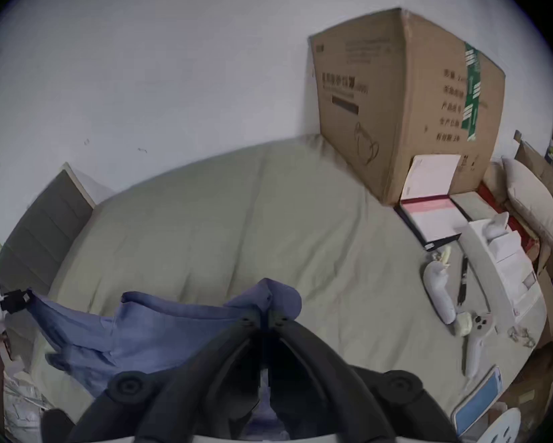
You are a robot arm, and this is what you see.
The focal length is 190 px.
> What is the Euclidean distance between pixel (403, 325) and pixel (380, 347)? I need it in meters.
about 0.064 meters
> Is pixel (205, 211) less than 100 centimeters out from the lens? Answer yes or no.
yes
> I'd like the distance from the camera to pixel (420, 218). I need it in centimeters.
about 42.8 centimeters
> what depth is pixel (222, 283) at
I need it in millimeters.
about 389 millimeters
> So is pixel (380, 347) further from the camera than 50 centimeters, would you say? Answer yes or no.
no
